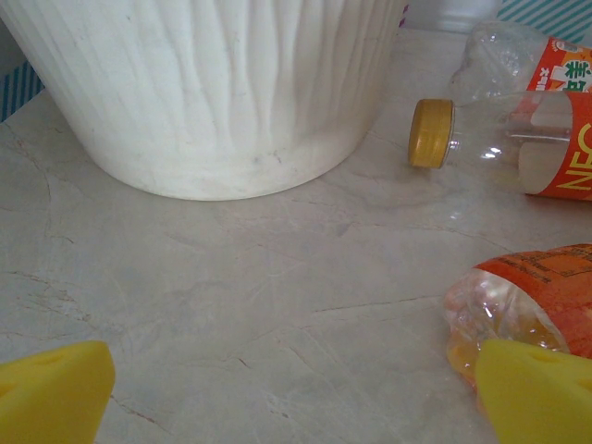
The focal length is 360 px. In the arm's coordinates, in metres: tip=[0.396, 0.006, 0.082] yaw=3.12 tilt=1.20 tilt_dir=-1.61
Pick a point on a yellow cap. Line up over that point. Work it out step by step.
Yellow cap: pixel (432, 117)
Spot straight below the gripper: (286, 425)
Gap right in the picture ≈ 0.080 m
Gap up in the picture ≈ 0.143 m
Picture right, in the arm's axes = (cos(yaw), sin(yaw)) = (cos(3.12), sin(3.12)) = (-1.000, 0.022)
Picture up, in the arm's axes = (-sin(yaw), cos(yaw)) = (-0.022, -1.000)
Move = gap right × picture right + gap up × picture up = 0.080 × (-1.000, 0.022) + 0.143 × (-0.022, -1.000) = (-0.083, -0.141) m
New position = tip + move = (0.396, 0.006) + (-0.083, -0.141) = (0.313, -0.135) m
Length of the move = √((-0.083)² + (-0.141)²) = 0.164 m
Lined up to begin with (within 0.02 m)? 0.164 ≥ 0.02, so no
